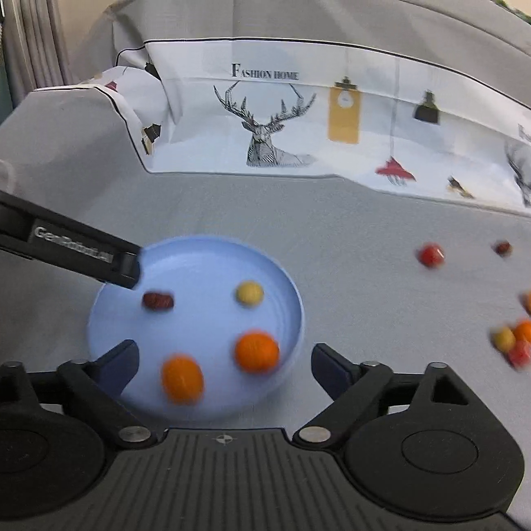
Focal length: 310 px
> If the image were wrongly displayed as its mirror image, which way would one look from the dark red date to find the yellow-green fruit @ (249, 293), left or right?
left
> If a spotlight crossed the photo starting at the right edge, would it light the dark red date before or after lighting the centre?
after
